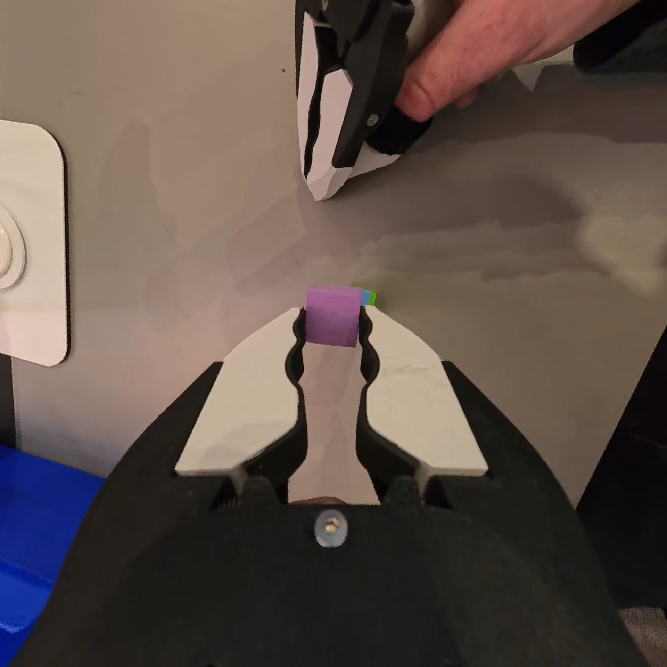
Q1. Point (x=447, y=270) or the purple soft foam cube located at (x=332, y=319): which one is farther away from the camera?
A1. point (x=447, y=270)

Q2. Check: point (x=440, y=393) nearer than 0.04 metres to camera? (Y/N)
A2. N

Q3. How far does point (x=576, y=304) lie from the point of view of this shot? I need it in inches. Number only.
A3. 8.1

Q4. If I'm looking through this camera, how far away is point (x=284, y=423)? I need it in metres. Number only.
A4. 0.072

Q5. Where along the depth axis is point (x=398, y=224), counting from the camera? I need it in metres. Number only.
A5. 0.216

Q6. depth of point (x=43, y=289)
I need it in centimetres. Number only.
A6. 27.9

